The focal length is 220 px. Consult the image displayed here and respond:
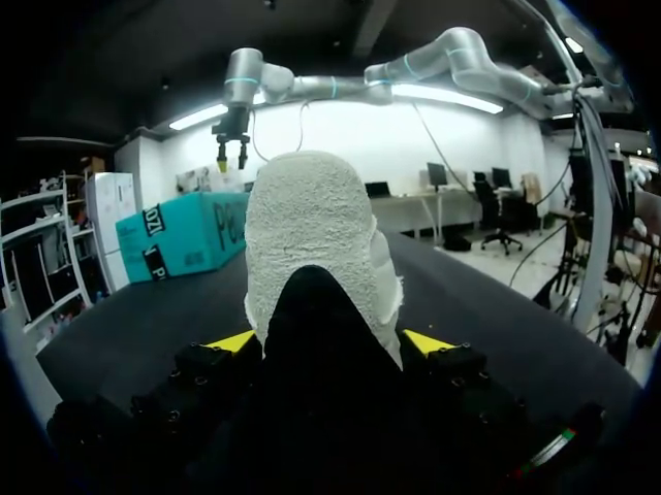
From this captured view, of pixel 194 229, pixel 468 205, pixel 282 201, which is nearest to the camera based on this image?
pixel 282 201

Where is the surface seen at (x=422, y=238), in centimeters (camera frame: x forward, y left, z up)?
(335.0, -150.1, 23.5)

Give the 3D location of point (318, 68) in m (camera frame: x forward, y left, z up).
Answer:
(2.371, 0.186, 2.739)

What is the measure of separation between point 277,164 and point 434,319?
16.2cm

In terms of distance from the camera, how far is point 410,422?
7.5cm

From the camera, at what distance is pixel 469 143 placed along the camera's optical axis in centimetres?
305.5

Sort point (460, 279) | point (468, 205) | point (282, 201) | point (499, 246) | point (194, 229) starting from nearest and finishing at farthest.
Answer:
point (282, 201), point (460, 279), point (194, 229), point (499, 246), point (468, 205)

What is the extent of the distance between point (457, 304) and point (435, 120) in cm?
399.3

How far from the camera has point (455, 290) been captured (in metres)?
0.20

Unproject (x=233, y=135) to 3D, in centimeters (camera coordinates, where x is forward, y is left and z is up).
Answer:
(50.2, 27.1, 32.8)

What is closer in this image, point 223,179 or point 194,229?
point 194,229

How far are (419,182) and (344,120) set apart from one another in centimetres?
152.5

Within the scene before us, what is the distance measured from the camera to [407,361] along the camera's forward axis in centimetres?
8.7

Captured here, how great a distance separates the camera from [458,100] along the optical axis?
8.796 feet

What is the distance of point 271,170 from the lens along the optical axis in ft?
0.20

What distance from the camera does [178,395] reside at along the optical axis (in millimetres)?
46

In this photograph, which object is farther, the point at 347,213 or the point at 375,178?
the point at 375,178

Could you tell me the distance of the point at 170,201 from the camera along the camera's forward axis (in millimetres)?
338

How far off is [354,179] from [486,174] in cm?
456.1

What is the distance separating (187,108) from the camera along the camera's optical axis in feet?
7.09

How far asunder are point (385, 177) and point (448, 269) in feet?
10.35

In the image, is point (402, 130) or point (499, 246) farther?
point (402, 130)

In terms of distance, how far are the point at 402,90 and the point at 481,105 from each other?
176.3 centimetres
